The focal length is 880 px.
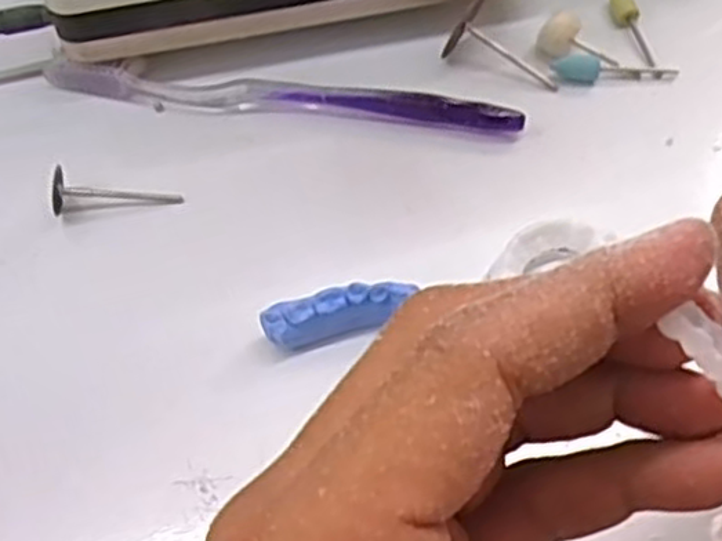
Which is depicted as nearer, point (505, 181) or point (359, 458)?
point (359, 458)

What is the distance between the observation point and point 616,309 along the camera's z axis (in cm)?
14.4

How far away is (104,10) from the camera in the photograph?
0.325 metres

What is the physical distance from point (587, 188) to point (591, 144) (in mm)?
22

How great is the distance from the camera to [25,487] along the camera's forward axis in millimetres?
265

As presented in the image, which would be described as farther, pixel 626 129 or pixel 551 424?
pixel 626 129

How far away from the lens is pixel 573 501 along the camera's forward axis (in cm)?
16.8

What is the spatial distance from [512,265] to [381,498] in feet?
0.574

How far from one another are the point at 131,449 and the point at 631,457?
16.4 centimetres

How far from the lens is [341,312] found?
281 millimetres

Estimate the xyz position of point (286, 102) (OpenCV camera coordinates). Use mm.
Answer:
(-29, -65, 342)

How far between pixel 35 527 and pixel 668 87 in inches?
10.88

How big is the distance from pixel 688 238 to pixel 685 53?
0.236m

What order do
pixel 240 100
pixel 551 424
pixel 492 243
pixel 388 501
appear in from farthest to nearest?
pixel 240 100 > pixel 492 243 > pixel 551 424 > pixel 388 501

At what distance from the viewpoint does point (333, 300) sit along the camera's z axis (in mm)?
280

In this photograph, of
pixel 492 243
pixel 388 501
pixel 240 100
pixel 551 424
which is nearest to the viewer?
pixel 388 501

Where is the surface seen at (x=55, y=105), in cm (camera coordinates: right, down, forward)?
(-12.2, -6.6, 35.8)

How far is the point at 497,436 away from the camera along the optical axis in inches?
5.33

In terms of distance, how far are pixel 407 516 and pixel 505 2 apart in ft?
0.964

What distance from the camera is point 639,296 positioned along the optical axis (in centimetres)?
14.4

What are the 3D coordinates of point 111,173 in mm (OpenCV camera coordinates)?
(-94, -37, 335)

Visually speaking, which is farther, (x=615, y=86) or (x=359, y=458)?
(x=615, y=86)

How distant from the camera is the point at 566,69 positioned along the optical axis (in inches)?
13.60
